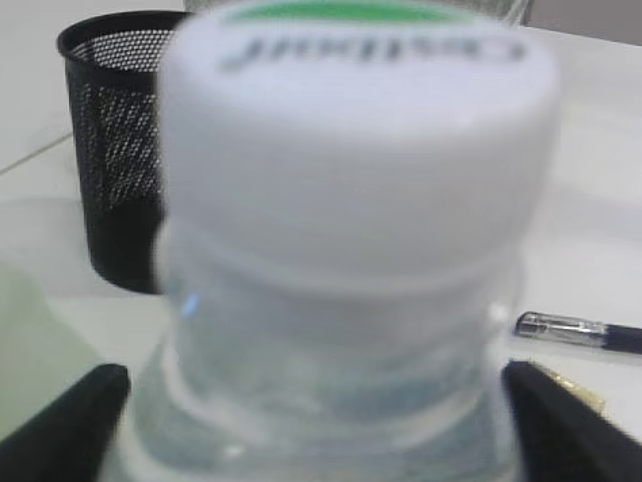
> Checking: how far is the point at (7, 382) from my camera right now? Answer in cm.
21.0
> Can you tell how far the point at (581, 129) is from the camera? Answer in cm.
50.4
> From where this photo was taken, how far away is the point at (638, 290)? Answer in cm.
34.2
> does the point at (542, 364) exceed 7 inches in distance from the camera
yep
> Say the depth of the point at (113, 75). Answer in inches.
9.8
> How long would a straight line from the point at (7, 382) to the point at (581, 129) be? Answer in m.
0.435
